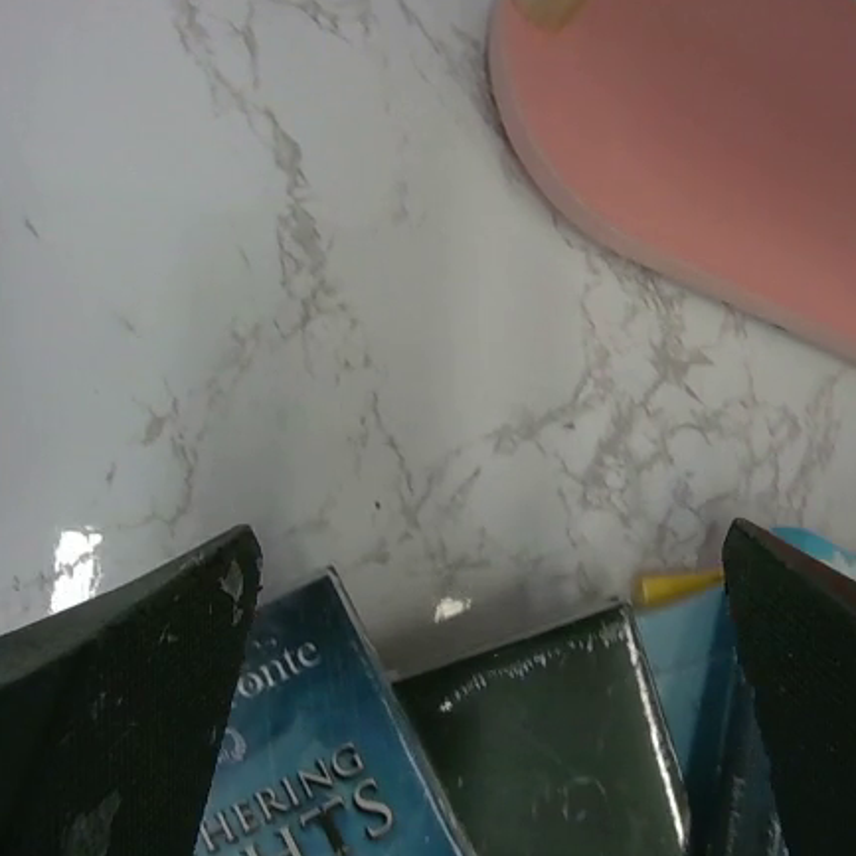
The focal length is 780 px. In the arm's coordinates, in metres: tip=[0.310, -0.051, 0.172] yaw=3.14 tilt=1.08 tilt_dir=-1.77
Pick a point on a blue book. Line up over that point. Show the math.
Blue book: pixel (329, 813)
Spot straight below the gripper: (348, 551)
Gap right in the picture ≈ -0.011 m
Gap up in the picture ≈ -0.084 m
Picture right, in the arm's axes = (cos(yaw), sin(yaw)) = (cos(3.14), sin(3.14)) = (-1.000, 0.002)
Picture up, in the arm's axes = (-sin(yaw), cos(yaw)) = (-0.002, -1.000)
Move = gap right * picture right + gap up * picture up = -0.011 * (-1.000, 0.002) + (-0.084) * (-0.002, -1.000) = (0.011, 0.084) m
Goal = tip + move = (0.310, -0.051) + (0.011, 0.084) = (0.321, 0.033) m
Distance to move = sqrt(0.011^2 + 0.084^2) = 0.085 m
Already lined up (within 0.02 m)? 0.085 >= 0.02, so no
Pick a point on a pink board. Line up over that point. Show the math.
Pink board: pixel (728, 121)
Spot straight below the gripper: (348, 551)
Gap right in the picture ≈ 0.163 m
Gap up in the picture ≈ 0.195 m
Picture right, in the arm's axes = (cos(yaw), sin(yaw)) = (cos(3.14), sin(3.14)) = (-1.000, 0.002)
Picture up, in the arm's axes = (-sin(yaw), cos(yaw)) = (-0.002, -1.000)
Move = gap right * picture right + gap up * picture up = 0.163 * (-1.000, 0.002) + 0.195 * (-0.002, -1.000) = (-0.163, -0.195) m
Goal = tip + move = (0.310, -0.051) + (-0.163, -0.195) = (0.147, -0.246) m
Distance to move = sqrt((-0.163)^2 + (-0.195)^2) = 0.254 m
Already lined up (within 0.02 m)? 0.254 >= 0.02, so no
